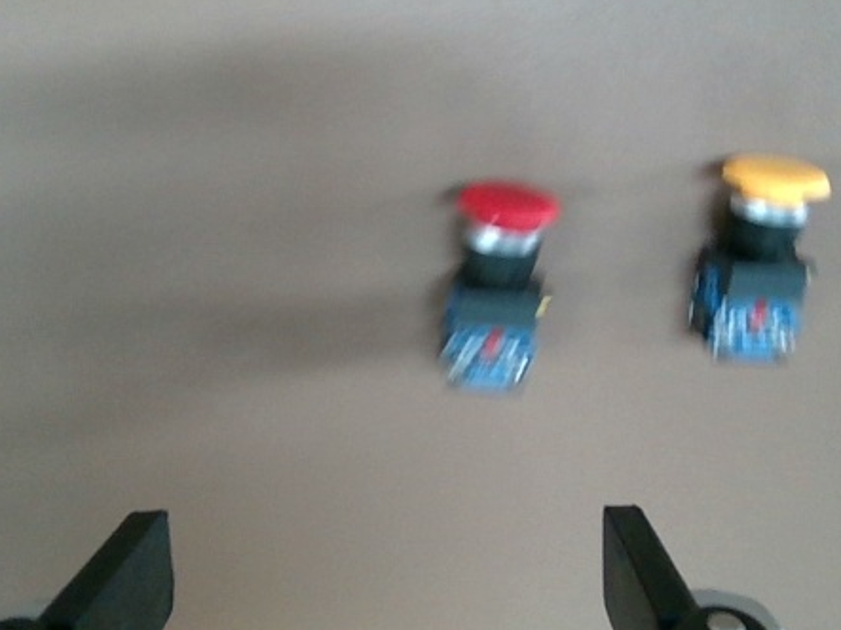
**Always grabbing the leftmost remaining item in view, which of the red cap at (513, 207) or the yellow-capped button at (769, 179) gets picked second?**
the yellow-capped button

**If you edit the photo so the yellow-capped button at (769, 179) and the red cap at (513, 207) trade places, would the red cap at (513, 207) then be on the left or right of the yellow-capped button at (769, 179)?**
right

